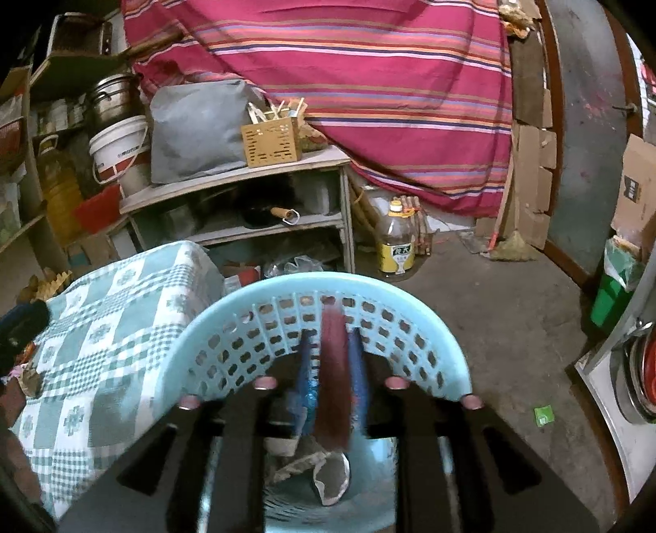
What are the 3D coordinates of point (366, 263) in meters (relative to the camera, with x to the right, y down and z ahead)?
(0.166, -0.024, 1.129)

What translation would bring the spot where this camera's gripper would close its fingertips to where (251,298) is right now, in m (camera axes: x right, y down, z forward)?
(-0.084, -0.005, 0.131)

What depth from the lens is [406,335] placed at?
0.241 metres

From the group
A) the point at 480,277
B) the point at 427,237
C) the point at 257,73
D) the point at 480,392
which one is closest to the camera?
the point at 480,392

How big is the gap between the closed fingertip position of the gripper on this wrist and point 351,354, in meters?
0.027

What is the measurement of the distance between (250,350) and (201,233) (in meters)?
0.711

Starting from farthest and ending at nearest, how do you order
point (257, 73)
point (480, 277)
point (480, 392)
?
point (480, 277) > point (257, 73) > point (480, 392)

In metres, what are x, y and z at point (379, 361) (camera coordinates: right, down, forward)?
(0.021, 0.038, 0.097)

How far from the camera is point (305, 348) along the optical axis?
0.345ft

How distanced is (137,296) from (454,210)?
1357 millimetres

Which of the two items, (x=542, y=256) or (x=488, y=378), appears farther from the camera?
(x=542, y=256)

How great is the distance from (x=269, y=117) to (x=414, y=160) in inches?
26.21

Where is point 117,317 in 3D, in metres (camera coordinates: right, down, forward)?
(-0.316, 0.072, 0.273)

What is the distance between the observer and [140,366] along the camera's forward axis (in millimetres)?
200

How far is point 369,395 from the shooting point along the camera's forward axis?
7.6cm

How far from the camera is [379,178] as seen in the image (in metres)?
1.073

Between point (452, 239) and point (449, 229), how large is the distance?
0.059 metres

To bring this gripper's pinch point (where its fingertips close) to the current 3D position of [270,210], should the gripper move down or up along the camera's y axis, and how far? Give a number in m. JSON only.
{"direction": "up", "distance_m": 0.209}

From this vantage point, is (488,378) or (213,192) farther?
(213,192)

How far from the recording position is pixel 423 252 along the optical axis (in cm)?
120.9

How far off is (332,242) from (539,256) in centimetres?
119.9

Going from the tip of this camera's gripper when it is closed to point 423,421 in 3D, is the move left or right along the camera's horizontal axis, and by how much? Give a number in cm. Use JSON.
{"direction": "right", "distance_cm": 2.6}

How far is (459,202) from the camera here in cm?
116.5

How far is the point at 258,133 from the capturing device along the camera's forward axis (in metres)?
0.623

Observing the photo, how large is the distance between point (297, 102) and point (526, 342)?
122.1cm

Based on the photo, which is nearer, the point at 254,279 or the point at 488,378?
the point at 488,378

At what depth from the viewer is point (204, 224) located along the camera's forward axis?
87.6cm
